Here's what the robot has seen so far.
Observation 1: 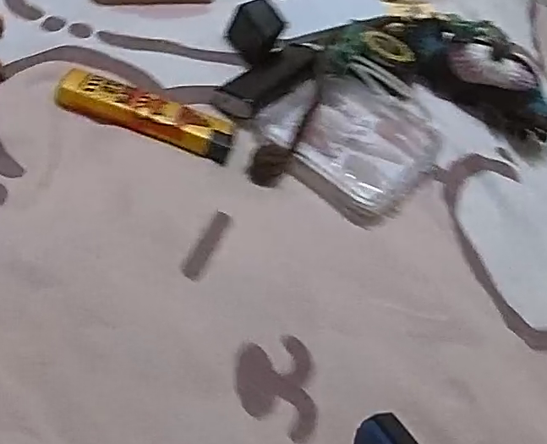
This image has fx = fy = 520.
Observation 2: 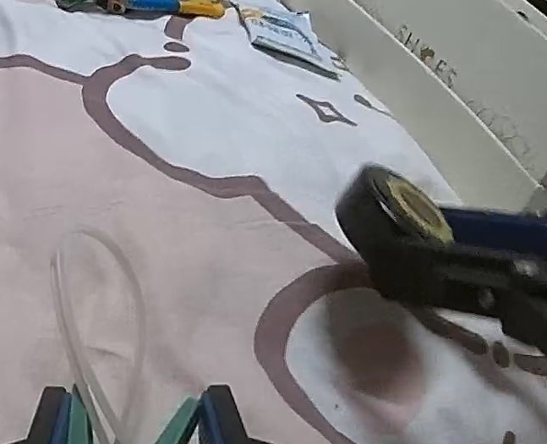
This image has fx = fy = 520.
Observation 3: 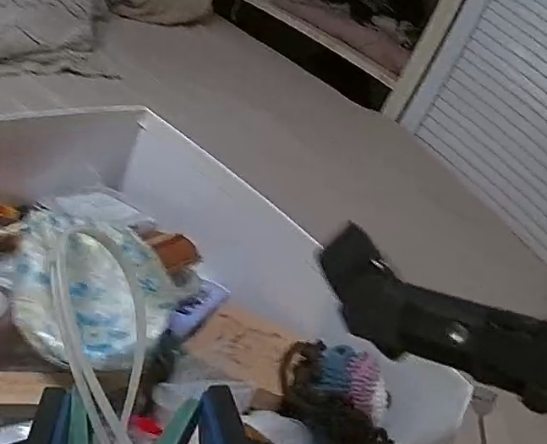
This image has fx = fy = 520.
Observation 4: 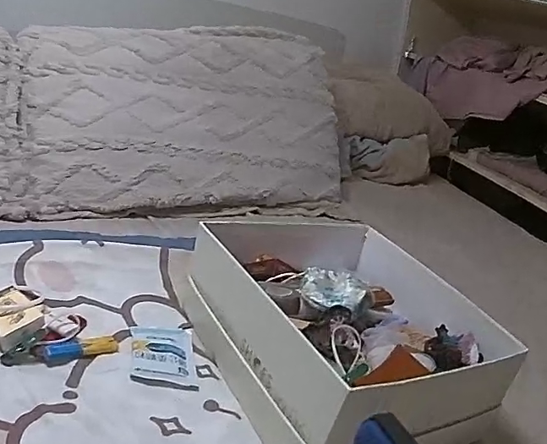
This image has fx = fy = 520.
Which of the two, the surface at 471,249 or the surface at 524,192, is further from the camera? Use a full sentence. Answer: When the surface at 471,249 and the surface at 524,192 are compared by camera distance, the farther is the surface at 524,192.
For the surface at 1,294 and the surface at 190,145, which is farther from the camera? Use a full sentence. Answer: Seen from the camera, of the surface at 1,294 and the surface at 190,145 the further one is the surface at 190,145.
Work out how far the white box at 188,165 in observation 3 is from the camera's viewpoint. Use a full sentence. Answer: The camera sees the white box at 188,165 in observation 3 at a depth of 370 millimeters.
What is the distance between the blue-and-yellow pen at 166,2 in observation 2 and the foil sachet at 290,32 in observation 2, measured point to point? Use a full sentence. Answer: The direct distance between the blue-and-yellow pen at 166,2 in observation 2 and the foil sachet at 290,32 in observation 2 works out to 95 millimeters.
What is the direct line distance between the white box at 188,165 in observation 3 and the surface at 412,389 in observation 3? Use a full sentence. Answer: The distance from the white box at 188,165 in observation 3 to the surface at 412,389 in observation 3 is 215 millimeters.
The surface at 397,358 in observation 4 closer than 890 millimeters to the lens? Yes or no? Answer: yes
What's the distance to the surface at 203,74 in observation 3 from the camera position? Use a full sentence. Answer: The range from the camera to the surface at 203,74 in observation 3 is 865 millimeters.
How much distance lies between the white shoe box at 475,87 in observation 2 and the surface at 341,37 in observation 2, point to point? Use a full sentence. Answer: The distance separating the white shoe box at 475,87 in observation 2 and the surface at 341,37 in observation 2 is roughly 135 millimeters.
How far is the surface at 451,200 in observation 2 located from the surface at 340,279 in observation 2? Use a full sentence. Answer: Taking depth into account, the surface at 451,200 in observation 2 and the surface at 340,279 in observation 2 are 130 millimeters apart.
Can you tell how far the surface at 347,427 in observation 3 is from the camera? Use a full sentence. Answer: The camera is separated from the surface at 347,427 in observation 3 by 249 millimeters.
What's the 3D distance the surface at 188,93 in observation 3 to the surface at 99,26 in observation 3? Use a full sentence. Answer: The 3D distance between the surface at 188,93 in observation 3 and the surface at 99,26 in observation 3 comes to 251 millimeters.
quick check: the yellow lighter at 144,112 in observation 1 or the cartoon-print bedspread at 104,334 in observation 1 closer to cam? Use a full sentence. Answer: In the comparison between the yellow lighter at 144,112 in observation 1 and the cartoon-print bedspread at 104,334 in observation 1, the closer to the camera is the cartoon-print bedspread.
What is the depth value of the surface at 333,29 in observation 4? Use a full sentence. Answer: The distance between the lens and the surface at 333,29 in observation 4 is 1598 millimeters.
